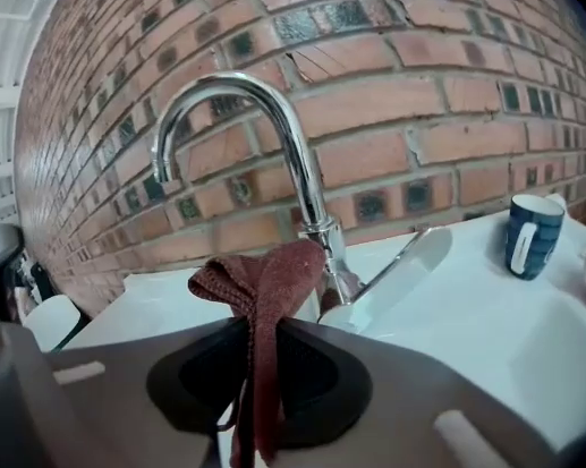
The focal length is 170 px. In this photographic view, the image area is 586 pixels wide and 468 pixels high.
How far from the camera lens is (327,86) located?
16.2cm

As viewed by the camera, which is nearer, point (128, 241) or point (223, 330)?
point (223, 330)

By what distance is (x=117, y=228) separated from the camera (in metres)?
0.284

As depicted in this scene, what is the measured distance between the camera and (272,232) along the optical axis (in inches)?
9.59

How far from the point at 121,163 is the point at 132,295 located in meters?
0.307

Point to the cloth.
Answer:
(263, 281)

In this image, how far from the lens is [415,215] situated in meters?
0.209

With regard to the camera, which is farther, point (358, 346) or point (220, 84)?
point (220, 84)

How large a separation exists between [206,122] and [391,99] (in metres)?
0.233

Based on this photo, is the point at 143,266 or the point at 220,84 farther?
the point at 143,266

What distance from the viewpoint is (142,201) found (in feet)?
0.808

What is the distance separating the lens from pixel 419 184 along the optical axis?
0.193 meters

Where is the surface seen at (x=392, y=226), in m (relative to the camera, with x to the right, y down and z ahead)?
(0.134, -0.010, 0.219)

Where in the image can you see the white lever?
(391, 263)

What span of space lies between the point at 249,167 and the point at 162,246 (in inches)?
9.68

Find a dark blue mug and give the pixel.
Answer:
(533, 234)

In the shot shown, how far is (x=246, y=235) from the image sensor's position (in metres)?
0.250

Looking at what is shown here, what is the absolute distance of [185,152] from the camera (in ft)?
0.677

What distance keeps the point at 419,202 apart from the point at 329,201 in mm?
122

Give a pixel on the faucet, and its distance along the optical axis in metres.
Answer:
(295, 143), 0.125 metres

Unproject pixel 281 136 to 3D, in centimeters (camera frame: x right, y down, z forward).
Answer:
(-0.7, -7.7, 12.4)
